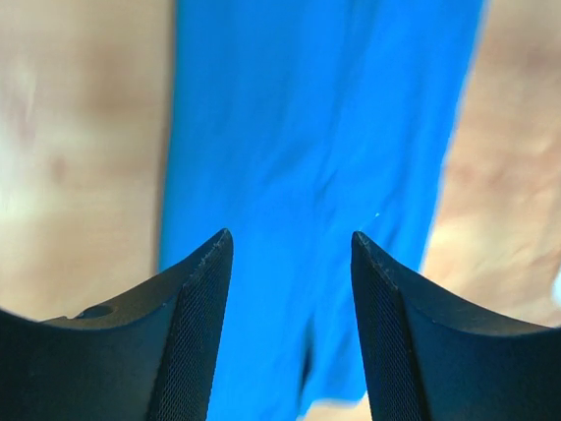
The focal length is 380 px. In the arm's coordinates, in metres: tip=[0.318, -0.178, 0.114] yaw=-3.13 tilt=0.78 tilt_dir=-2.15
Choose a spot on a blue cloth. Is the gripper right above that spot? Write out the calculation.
Blue cloth: pixel (322, 59)
Going straight down, the gripper lands at: (217, 189)
Offset right in the picture ≈ 0.068 m
Offset up in the picture ≈ 0.077 m
Picture right, in the arm's axes = (cos(yaw), sin(yaw)) = (cos(-3.13), sin(-3.13)) = (-1.000, -0.012)
Picture up, in the arm's axes = (-sin(yaw), cos(yaw)) = (0.012, -1.000)
Move = offset right · picture right + offset up · picture up = 0.068 · (-1.000, -0.012) + 0.077 · (0.012, -1.000) = (-0.067, -0.078) m
Goal = tip + move = (0.318, -0.178) + (-0.067, -0.078) = (0.251, -0.256) m
Distance to move = √((-0.067)² + (-0.078)²) = 0.103 m
Lined up (within 0.02 m)? 0.103 ≥ 0.02, so no
